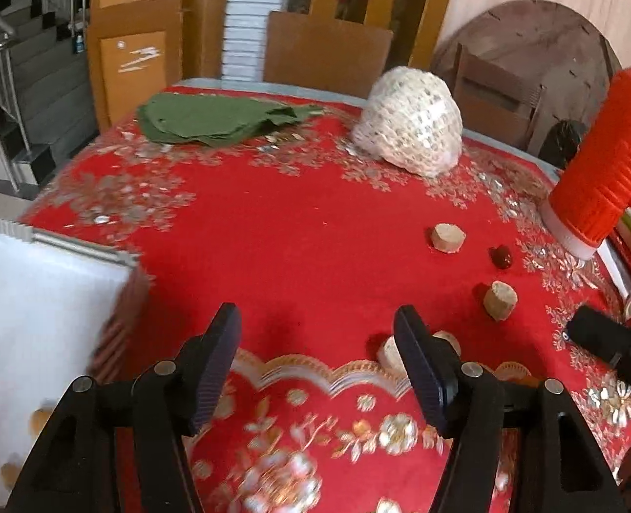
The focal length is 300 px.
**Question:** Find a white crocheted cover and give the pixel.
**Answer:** x=410, y=119

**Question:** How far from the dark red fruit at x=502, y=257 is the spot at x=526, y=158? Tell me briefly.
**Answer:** Around 45.4 centimetres, point to point.

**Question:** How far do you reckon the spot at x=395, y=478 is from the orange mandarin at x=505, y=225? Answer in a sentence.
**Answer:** I can't tell, because I don't see any orange mandarin.

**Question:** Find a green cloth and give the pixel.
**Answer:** x=212, y=119

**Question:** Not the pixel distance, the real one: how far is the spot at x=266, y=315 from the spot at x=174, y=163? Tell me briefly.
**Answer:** 21.9 centimetres

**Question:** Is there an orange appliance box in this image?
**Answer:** no

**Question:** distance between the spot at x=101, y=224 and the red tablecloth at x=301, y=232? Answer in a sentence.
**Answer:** The distance is about 19.3 centimetres.

